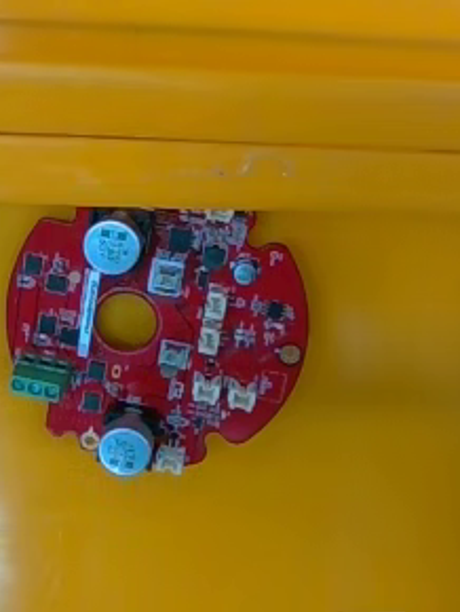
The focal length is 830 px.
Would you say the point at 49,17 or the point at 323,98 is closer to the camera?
the point at 323,98

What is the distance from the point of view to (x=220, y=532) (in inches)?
11.43

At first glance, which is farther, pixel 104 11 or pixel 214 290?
pixel 214 290

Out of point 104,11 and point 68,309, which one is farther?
point 68,309

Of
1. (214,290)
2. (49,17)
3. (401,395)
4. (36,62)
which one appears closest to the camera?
(36,62)

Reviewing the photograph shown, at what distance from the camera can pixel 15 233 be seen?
24.1cm

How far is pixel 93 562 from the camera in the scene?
0.946 feet

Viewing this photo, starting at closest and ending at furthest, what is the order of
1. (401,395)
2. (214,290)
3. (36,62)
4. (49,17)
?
(36,62) → (49,17) → (214,290) → (401,395)

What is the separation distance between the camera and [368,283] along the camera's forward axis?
10.34 inches

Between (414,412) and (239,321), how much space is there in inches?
2.93

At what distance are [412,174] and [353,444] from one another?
123mm

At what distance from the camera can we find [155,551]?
290 millimetres

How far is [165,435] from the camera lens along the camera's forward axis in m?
0.258

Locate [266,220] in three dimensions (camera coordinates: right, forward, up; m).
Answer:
(0.011, 0.249, 0.026)

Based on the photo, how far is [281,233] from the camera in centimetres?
25.2

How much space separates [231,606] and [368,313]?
0.119 meters

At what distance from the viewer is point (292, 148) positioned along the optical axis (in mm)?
179

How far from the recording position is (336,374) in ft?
0.896

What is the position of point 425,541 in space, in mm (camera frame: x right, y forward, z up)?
(68, 303, -82)

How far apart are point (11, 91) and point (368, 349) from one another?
149 millimetres

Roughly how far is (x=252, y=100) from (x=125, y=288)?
0.087 meters

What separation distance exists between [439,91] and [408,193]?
23 millimetres

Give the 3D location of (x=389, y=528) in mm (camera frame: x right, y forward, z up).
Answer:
(55, 299, -77)
